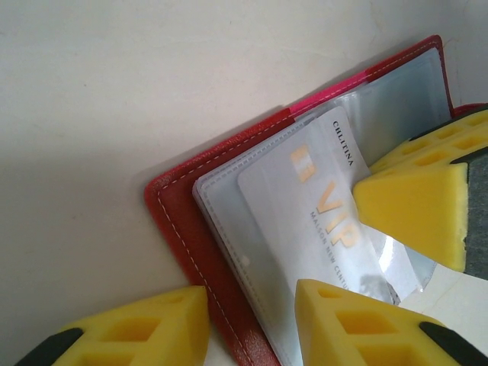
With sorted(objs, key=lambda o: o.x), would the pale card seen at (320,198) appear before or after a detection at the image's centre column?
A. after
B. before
A.

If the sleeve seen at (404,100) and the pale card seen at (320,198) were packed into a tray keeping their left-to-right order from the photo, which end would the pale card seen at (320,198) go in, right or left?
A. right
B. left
B.

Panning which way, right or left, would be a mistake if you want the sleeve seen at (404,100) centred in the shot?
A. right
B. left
B.

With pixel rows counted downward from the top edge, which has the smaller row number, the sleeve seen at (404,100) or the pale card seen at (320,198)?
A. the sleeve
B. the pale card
A.

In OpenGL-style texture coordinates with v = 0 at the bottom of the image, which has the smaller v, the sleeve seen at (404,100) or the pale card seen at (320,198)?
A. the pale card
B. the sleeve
A.

